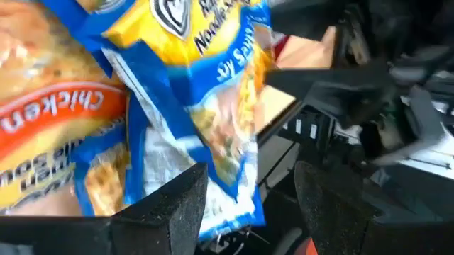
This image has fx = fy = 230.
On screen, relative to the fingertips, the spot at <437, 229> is lower.
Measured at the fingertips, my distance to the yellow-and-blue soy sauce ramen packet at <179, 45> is 0.069 m.
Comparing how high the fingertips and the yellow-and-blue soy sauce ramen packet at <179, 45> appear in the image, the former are lower.
